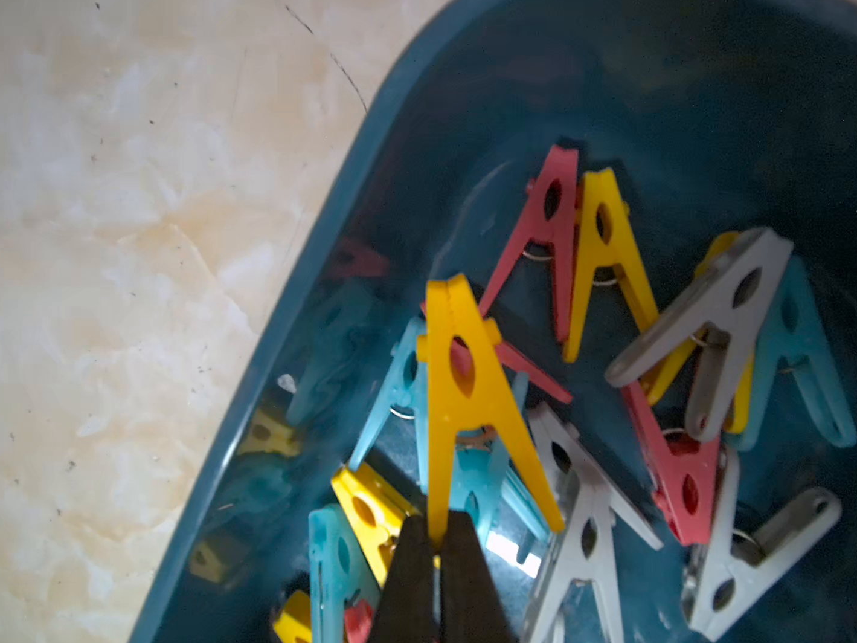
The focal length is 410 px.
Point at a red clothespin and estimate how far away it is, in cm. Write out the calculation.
Location: (680, 460)
Endpoints: (649, 469), (719, 448)
Size in pixels = sqrt((719 - 649)^2 + (469 - 448)^2) = 73 px
Actual size: about 2.2 cm
Depth = focal length * actual size / size in pixels = 410 * 2.2 / 73 = 12.4 cm
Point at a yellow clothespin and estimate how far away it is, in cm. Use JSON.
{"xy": [471, 400], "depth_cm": 9.3}
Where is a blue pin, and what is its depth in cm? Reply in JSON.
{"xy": [793, 339], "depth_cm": 12.3}
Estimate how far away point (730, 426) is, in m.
0.126
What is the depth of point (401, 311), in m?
0.140
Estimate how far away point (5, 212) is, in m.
0.173
